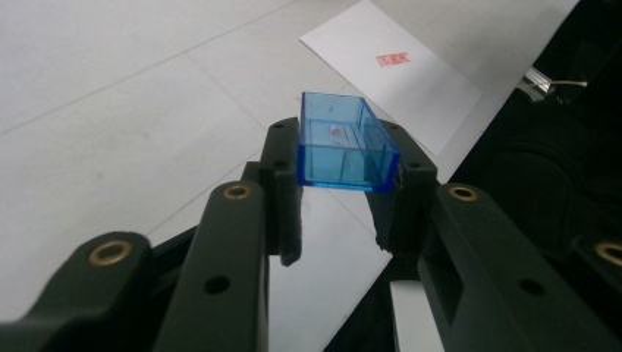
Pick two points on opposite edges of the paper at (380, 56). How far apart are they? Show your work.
True span ≈ 14.6 cm
Opposite edges: (334, 17), (459, 124)
Span in the image = √((459 − 334)² + (124 − 17)²) = 165 px
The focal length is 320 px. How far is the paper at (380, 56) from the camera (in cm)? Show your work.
Distance from the camera = focal length × true span ÷ span in the image = 320 × 14.6 ÷ 165 = 28.3 cm
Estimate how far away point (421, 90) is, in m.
0.277
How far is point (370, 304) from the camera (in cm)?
18.6
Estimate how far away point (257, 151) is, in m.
0.205
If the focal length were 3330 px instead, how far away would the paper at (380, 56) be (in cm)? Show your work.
Distance from the camera = focal length × true span ÷ span in the image = 3330 × 14.6 ÷ 165 = 294.7 cm
